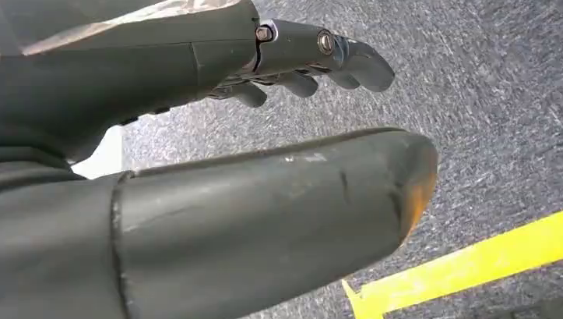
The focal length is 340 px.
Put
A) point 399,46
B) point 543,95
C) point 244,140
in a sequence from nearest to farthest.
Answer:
point 543,95 < point 399,46 < point 244,140

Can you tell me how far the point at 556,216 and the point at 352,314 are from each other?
0.413 metres

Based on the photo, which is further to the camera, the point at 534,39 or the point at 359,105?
the point at 359,105

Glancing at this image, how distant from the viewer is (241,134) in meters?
1.042

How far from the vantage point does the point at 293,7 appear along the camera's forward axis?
99.5 cm

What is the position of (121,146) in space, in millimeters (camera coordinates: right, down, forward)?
(-734, -60, 1605)

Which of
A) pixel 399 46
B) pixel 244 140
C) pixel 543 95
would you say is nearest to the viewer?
pixel 543 95

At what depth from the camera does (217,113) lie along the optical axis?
115.3cm

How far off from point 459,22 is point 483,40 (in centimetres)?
6.7

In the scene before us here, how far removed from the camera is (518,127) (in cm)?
53.8

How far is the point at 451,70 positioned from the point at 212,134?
0.765m

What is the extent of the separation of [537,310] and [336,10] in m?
0.780

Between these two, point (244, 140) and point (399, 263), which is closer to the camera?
point (399, 263)

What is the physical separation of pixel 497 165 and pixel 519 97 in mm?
123

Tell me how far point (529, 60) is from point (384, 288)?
491 millimetres

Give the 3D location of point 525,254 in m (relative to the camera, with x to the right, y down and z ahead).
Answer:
(0.385, 0.150, 0.495)

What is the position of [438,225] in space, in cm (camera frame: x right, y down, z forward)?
(29.1, 12.1, 59.6)

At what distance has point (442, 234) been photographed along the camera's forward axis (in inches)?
23.13

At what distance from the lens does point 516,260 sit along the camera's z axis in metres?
0.502

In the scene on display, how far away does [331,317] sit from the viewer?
70.9cm

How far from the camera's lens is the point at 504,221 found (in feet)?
1.718

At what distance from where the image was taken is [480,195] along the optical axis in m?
0.558

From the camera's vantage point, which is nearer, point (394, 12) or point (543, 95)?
point (543, 95)
